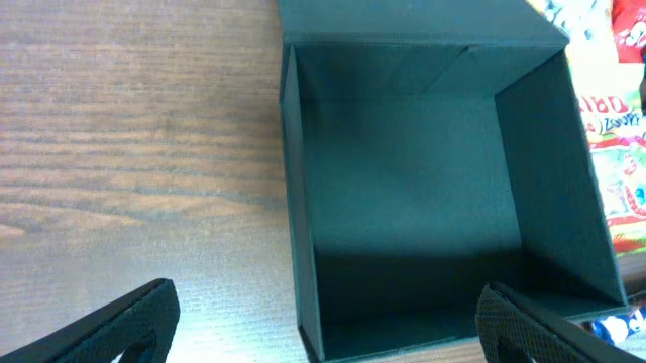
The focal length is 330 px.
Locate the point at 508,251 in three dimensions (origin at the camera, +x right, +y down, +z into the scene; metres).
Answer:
(0.156, 0.059, 0.277)

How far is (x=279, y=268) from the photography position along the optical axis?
244 mm

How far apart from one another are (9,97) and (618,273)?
1.404 feet

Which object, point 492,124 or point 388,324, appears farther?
point 492,124

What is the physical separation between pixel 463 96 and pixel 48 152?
1.087ft

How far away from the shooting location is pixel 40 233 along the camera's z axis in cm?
22.1

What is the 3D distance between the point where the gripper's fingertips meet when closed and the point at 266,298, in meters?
0.159

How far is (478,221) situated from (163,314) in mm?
256

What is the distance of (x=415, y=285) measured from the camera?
0.848 ft

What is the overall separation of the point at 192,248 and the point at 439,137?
218 millimetres

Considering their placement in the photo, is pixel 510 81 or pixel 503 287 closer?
pixel 503 287

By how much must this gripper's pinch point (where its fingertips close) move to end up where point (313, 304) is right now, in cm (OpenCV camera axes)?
(-0.5, 3.1, 7.9)

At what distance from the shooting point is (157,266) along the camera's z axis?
9.07 inches

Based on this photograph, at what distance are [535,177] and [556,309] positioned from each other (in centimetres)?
10.0

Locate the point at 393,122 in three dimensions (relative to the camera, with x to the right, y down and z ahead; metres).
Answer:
(0.058, -0.051, 0.278)

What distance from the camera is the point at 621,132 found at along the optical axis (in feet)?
0.977

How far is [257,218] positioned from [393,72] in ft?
0.482

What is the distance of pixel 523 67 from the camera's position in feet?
0.815

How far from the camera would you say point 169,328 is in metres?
0.092

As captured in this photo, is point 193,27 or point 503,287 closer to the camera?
point 503,287

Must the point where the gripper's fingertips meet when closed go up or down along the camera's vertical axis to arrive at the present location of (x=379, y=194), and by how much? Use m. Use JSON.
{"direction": "up", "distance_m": 0.024}

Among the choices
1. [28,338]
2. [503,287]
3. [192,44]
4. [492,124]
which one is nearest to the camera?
[503,287]

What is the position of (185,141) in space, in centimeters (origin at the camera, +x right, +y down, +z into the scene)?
(-10.6, -3.1, 24.8)

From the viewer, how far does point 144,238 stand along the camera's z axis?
0.232 meters

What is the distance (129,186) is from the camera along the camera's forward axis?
0.775 ft

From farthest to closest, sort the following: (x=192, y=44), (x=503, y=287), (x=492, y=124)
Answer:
(x=492, y=124), (x=192, y=44), (x=503, y=287)

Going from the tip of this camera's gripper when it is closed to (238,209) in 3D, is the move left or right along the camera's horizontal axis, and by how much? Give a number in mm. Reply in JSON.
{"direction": "left", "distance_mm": 64}
